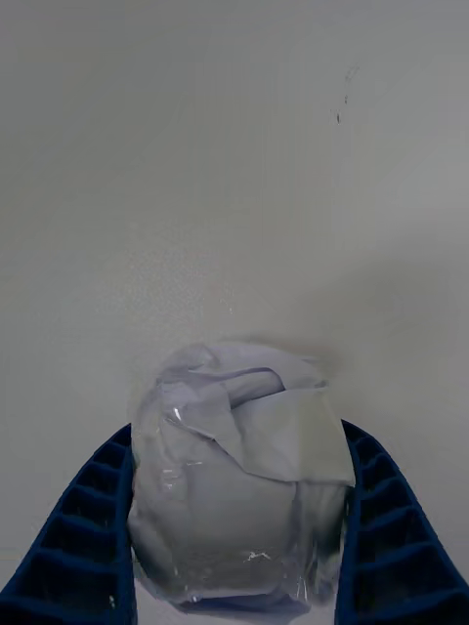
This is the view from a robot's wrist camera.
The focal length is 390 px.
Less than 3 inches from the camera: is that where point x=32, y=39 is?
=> No.
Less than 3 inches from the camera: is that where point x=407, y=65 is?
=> No.
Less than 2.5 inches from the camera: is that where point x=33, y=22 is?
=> No.
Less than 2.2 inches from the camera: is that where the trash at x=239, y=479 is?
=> No.
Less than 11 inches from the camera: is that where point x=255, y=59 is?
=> Yes.
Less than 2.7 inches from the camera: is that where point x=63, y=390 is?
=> No.
